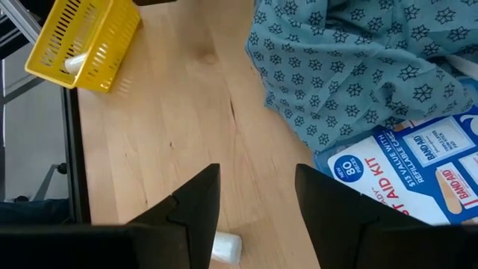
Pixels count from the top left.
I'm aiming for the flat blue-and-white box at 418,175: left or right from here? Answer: Confirmed: right.
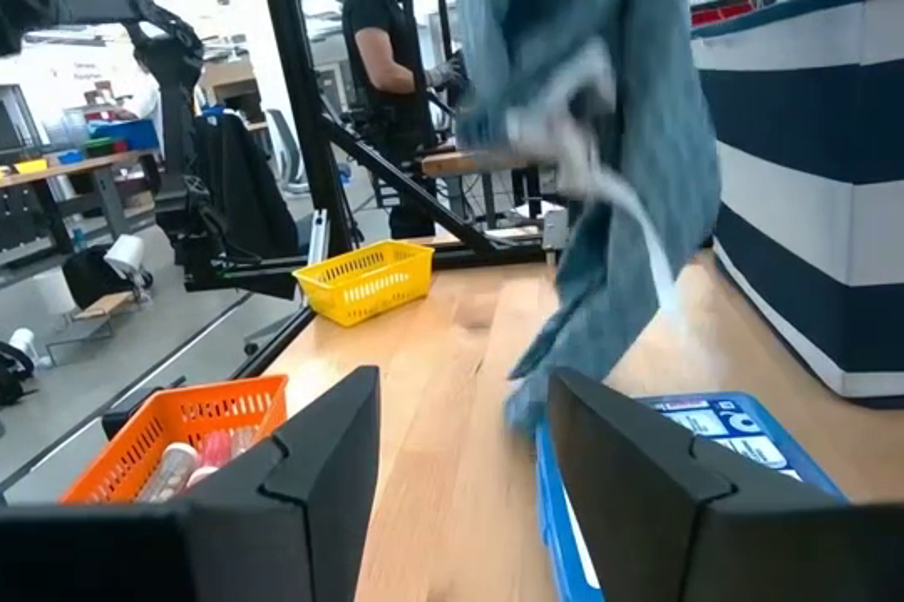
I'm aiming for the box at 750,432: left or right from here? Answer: Confirmed: right.
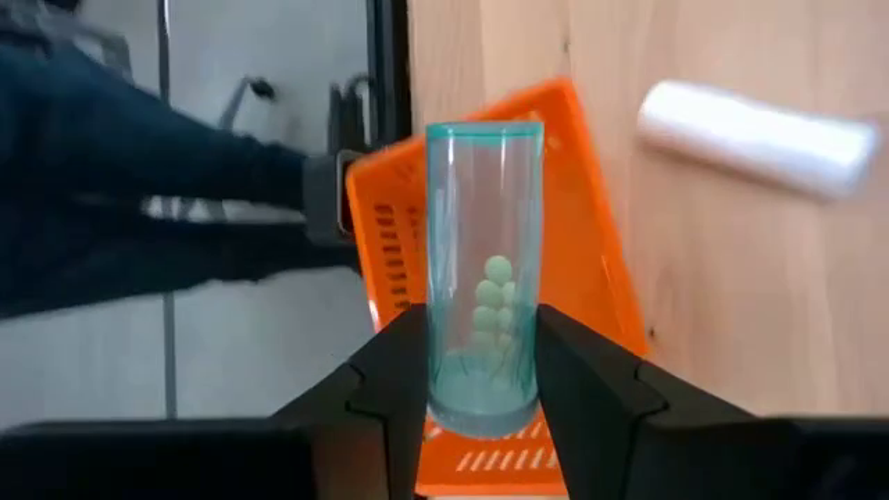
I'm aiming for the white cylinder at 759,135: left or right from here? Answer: Confirmed: right.
